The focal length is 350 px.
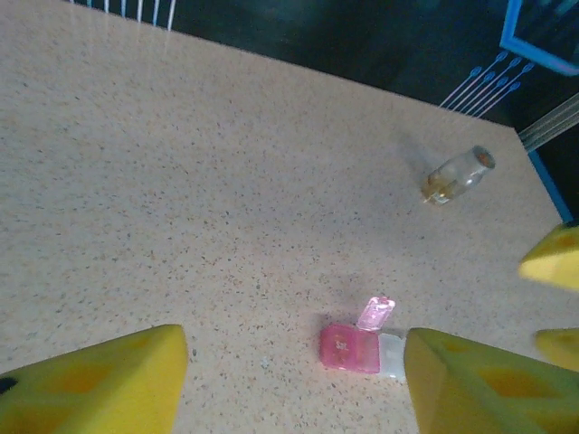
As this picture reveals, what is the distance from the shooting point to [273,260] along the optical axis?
370 mm

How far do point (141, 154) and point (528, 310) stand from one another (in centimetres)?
56.1

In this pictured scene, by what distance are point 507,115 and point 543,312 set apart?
1.393 ft

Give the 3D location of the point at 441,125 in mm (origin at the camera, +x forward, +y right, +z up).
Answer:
(645, 279, 168)

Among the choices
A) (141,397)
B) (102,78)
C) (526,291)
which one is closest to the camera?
(141,397)

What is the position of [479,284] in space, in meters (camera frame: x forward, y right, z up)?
(0.489, 0.265, -0.095)

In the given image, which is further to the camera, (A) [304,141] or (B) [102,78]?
(A) [304,141]

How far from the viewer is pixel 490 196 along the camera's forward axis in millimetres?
608

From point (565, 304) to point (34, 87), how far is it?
77.1 centimetres

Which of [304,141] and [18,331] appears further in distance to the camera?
[304,141]

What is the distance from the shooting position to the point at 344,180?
47.0 cm

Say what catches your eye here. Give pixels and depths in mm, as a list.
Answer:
- amber bottle (457, 176): 484 mm

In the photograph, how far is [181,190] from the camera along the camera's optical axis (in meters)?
0.362

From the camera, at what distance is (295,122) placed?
481 mm

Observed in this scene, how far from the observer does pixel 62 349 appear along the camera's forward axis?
0.853 feet

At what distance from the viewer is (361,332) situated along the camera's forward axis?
34.9 cm

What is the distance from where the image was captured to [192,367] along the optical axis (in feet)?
0.956

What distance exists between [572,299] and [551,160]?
13.50 inches
